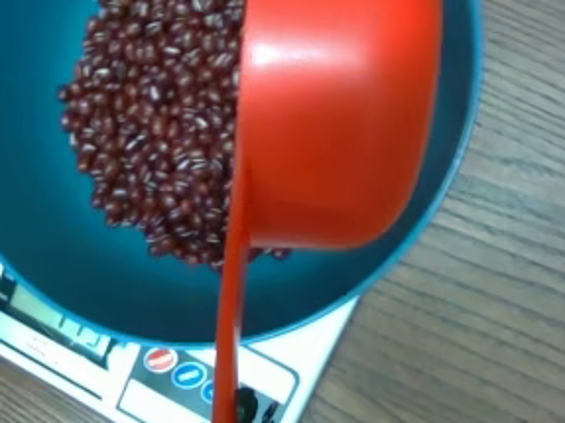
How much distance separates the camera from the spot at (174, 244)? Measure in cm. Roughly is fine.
24
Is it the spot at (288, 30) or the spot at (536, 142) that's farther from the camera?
spot at (536, 142)
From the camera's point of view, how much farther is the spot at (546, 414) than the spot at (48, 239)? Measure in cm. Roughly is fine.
5
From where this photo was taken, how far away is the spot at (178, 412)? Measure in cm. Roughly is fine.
27
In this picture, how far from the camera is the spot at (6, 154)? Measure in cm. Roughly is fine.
22
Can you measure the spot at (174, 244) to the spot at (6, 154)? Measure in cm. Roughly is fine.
7
